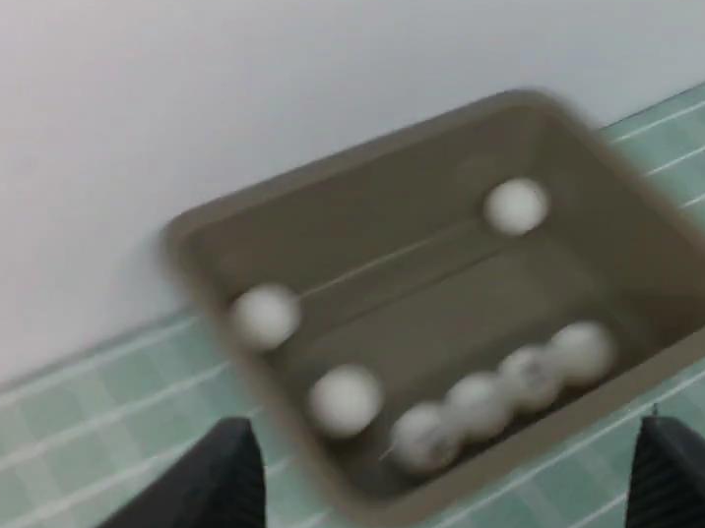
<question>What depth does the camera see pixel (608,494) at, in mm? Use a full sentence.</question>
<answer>From the lens, pixel (608,494) is about 522 mm away.</answer>
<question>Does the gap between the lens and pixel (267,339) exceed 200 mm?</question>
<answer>Yes.</answer>
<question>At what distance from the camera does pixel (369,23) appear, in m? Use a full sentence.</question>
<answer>Along the camera's viewing axis, pixel (369,23) is 0.490 m out.</answer>
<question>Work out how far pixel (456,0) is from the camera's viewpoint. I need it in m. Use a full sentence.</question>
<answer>The depth of pixel (456,0) is 0.519 m.</answer>
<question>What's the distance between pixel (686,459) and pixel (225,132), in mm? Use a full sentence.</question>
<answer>The distance separating pixel (686,459) and pixel (225,132) is roughly 416 mm.</answer>
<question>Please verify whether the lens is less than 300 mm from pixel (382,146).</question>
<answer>No.</answer>
